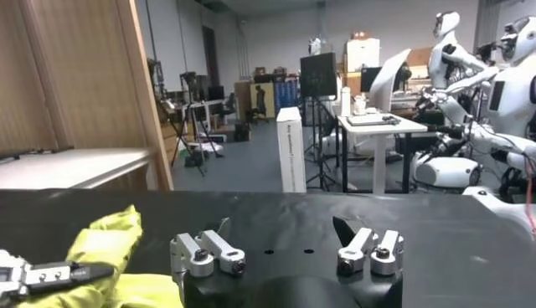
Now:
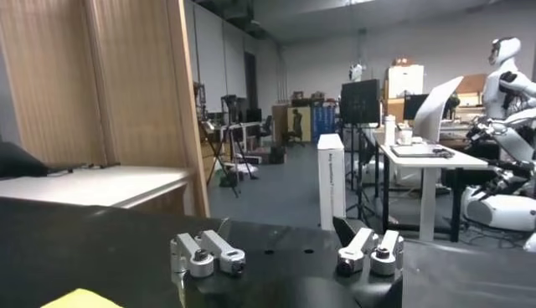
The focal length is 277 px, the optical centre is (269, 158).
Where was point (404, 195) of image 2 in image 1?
[362, 164]
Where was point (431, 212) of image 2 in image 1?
[382, 175]
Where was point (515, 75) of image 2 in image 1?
[454, 47]
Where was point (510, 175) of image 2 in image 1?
[448, 138]
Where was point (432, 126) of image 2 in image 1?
[385, 97]
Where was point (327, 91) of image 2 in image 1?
[288, 66]
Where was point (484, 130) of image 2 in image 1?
[429, 99]
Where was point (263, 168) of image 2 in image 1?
[228, 146]
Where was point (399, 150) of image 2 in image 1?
[354, 119]
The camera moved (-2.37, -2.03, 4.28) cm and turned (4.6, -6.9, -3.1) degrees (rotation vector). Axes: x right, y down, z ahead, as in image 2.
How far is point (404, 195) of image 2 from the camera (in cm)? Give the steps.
Match in image 1: (362, 164)
Lens distortion: small
With the camera's turn undone = (362, 164) rotated by (-4.6, 6.9, 3.1) degrees = (400, 193)
Shift in x = 400 - 404 = -4 px, too small to triangulate
Depth by eye ≈ 317.1 cm
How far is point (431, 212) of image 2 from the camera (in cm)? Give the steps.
Match in image 1: (382, 175)
Lens distortion: small
With the camera's turn undone = (382, 175) rotated by (-4.6, 6.9, 3.1) degrees = (423, 207)
Shift in x = 423 - 431 = -8 px, too small to triangulate
Depth by eye ≈ 135.3 cm
